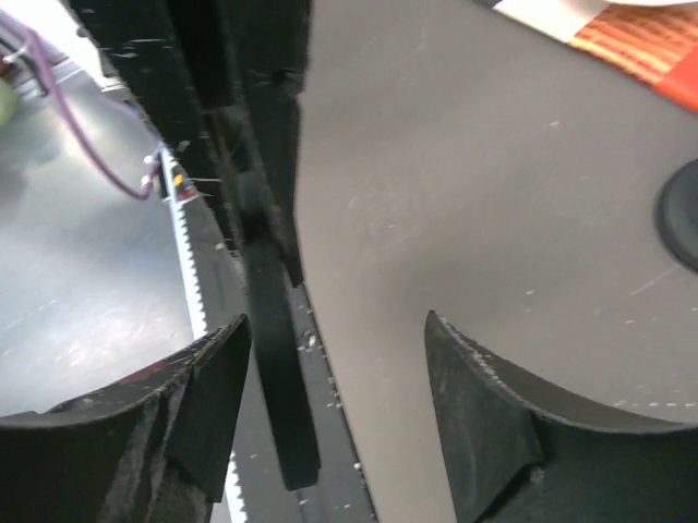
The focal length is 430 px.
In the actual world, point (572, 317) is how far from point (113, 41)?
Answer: 36.6cm
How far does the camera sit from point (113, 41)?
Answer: 9.9cm
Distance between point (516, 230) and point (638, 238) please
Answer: 9.8cm
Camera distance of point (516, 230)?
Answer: 39.0cm
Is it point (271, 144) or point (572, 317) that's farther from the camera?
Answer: point (572, 317)
